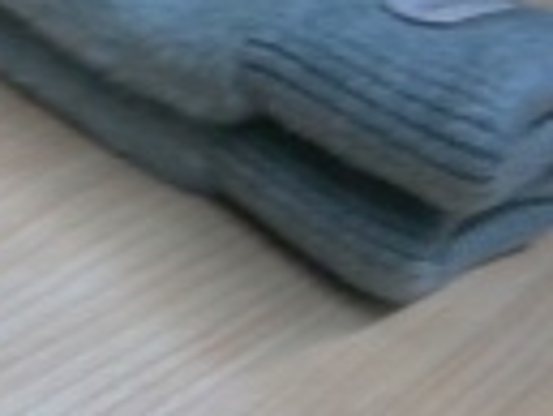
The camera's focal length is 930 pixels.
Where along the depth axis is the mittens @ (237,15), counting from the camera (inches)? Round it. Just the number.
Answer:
9
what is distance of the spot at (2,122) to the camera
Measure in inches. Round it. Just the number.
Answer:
10
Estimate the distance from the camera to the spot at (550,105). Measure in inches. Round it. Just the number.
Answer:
8
